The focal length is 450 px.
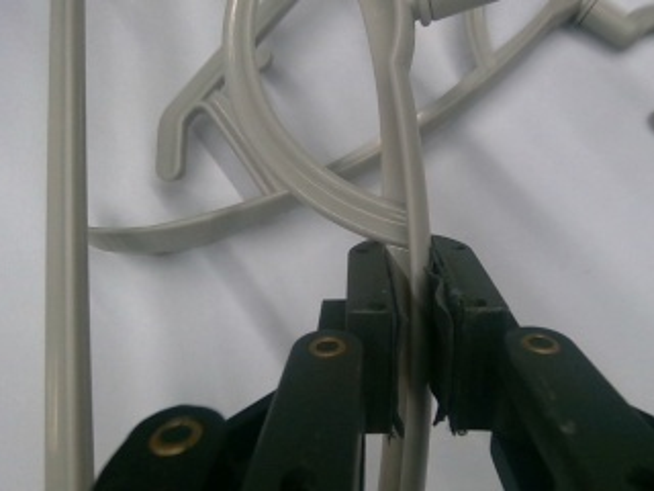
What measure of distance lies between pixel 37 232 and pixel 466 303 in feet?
0.557

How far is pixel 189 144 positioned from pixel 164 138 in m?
0.017

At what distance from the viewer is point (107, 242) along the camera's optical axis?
15.7cm

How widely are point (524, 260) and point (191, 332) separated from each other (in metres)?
0.127

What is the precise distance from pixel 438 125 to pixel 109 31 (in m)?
0.151

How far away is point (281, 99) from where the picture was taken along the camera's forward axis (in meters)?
0.192

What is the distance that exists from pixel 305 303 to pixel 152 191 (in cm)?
7.6

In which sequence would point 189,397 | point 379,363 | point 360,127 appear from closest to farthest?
1. point 379,363
2. point 189,397
3. point 360,127

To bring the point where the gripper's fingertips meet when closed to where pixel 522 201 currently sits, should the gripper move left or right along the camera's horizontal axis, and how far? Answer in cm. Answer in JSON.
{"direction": "right", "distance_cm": 6.0}

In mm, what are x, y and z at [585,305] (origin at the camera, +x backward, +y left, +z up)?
(-159, -97, -23)

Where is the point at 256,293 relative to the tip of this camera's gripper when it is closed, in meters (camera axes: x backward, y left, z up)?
(-0.056, 0.045, -0.011)

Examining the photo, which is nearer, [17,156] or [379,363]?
[379,363]

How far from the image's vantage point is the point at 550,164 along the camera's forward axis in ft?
0.580

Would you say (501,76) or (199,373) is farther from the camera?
(501,76)

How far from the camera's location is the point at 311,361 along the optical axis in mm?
67

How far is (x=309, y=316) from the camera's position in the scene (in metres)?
0.163

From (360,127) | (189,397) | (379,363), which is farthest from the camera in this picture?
(360,127)

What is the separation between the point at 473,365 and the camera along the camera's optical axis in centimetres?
7.3

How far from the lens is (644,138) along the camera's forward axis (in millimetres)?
178

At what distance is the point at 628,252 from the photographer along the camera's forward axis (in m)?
0.164

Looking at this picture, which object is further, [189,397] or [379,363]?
[189,397]

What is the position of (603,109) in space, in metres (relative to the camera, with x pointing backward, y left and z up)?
(-0.183, -0.121, 0.060)

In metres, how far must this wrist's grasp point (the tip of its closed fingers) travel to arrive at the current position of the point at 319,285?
0.060

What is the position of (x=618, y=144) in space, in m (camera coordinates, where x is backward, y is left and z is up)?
(-0.178, -0.124, 0.043)

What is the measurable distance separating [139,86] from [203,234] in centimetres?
8.0

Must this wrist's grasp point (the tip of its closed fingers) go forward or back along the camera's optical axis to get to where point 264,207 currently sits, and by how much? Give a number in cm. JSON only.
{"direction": "forward", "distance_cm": 5.3}

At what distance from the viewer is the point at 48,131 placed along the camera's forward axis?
179 millimetres
